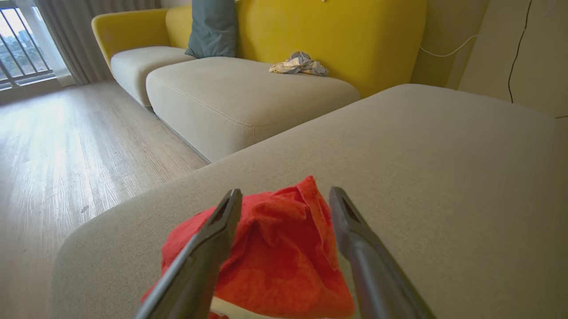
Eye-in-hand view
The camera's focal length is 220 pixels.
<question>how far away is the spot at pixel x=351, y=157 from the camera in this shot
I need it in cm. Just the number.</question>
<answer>39.7</answer>
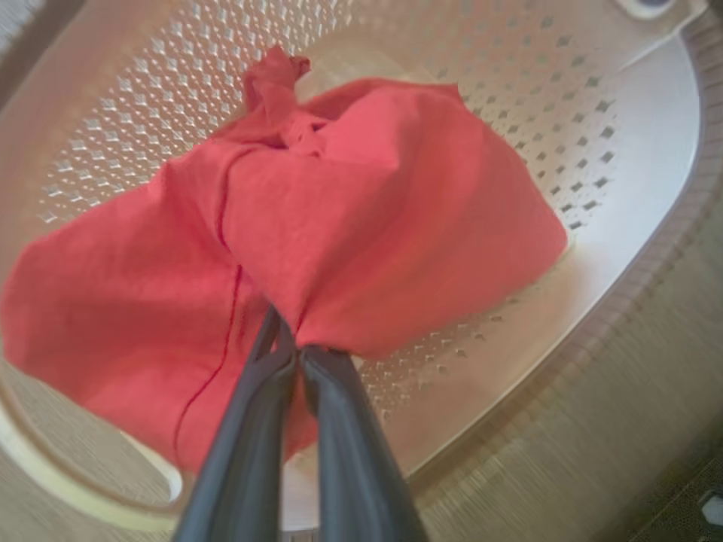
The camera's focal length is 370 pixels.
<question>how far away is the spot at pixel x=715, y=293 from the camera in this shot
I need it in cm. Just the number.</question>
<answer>34.6</answer>
